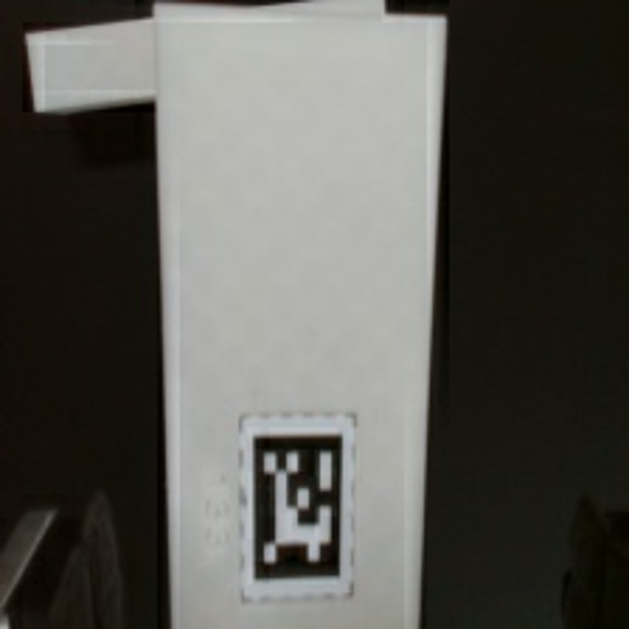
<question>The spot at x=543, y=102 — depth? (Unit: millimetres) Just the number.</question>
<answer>256</answer>
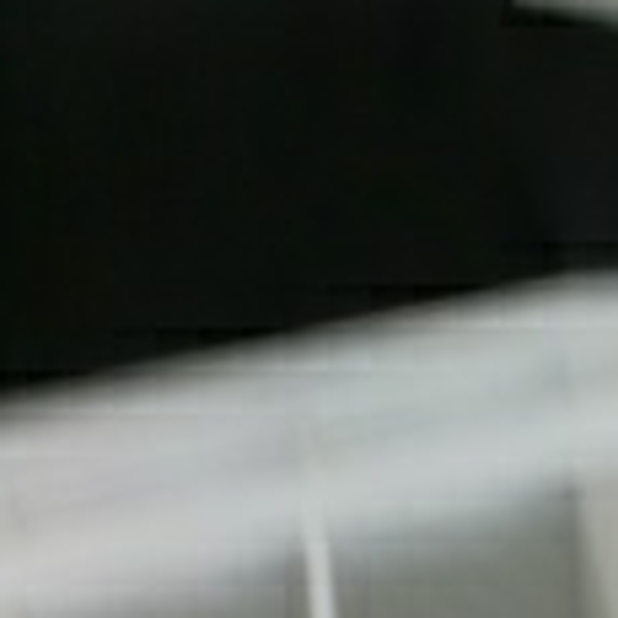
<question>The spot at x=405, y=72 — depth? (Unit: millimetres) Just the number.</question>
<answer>192</answer>
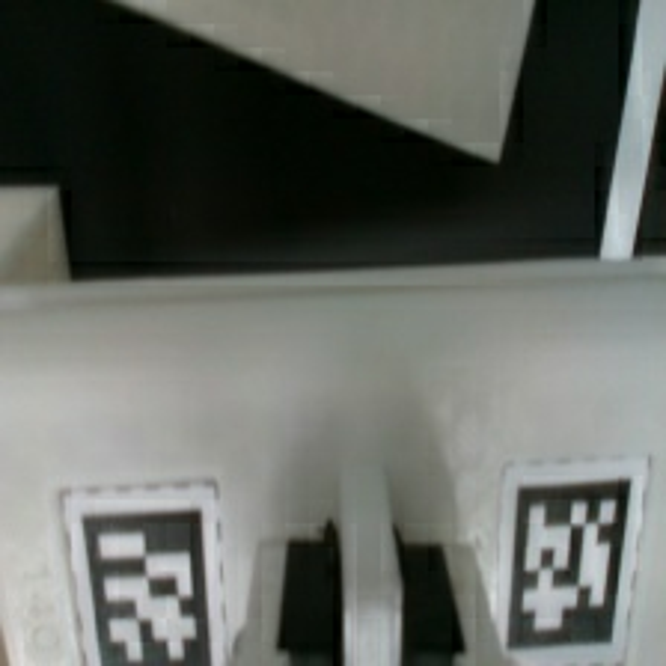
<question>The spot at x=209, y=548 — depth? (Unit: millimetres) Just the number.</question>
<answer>81</answer>
